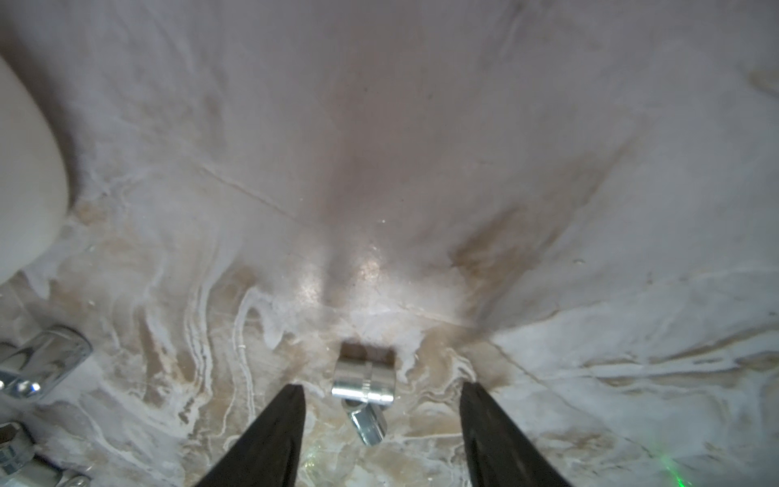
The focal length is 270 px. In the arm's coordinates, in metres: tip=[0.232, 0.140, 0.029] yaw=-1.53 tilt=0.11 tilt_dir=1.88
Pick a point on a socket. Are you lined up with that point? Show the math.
Socket: pixel (365, 382)
Spot straight below the gripper: (389, 360)
Gap right in the image: about -0.009 m
Gap up in the image: about -0.005 m
Image right, in the arm's axes = (cos(yaw), sin(yaw)) = (cos(-1.53), sin(-1.53)) = (0.041, -0.999)
Image up, in the arm's axes = (-sin(yaw), cos(yaw)) = (0.999, 0.041)
Move = gap right * image right + gap up * image up = -0.009 * (0.041, -0.999) + (-0.005) * (0.999, 0.041) = (-0.005, 0.009) m
New position = tip + move = (0.232, 0.140) + (-0.005, 0.009) = (0.227, 0.149) m
Length of the move = sqrt((-0.005)^2 + 0.009^2) = 0.010 m
Lined up (within 0.02 m)? 0.010 < 0.02, so yes
